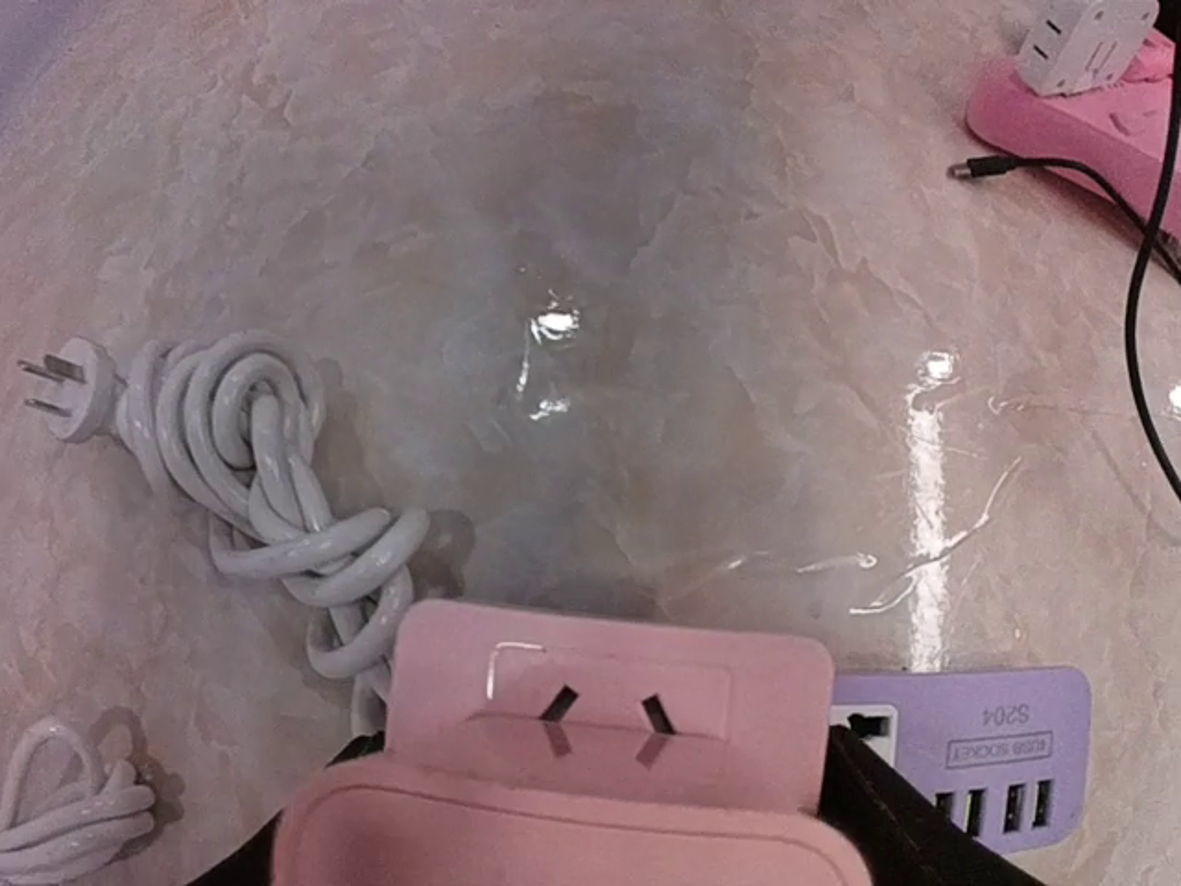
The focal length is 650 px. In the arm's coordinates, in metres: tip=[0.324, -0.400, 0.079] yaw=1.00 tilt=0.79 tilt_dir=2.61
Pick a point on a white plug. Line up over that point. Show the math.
White plug: at (1080, 47)
Where the gripper would land: (600, 767)
Offset right in the picture ≈ 0.178 m
Offset up in the picture ≈ 0.201 m
Picture right, in the arm's axes = (cos(yaw), sin(yaw)) = (cos(1.00), sin(1.00)) = (0.540, 0.841)
Picture up, in the arm's axes = (-sin(yaw), cos(yaw)) = (-0.841, 0.540)
Move = offset right × picture right + offset up × picture up = 0.178 × (0.540, 0.841) + 0.201 × (-0.841, 0.540) = (-0.073, 0.258) m
Target = tip + move = (0.324, -0.400) + (-0.073, 0.258) = (0.251, -0.142) m
Length of the move = √((-0.073)² + 0.258²) = 0.268 m
Already lined up (within 0.02 m)? 0.268 ≥ 0.02, so no
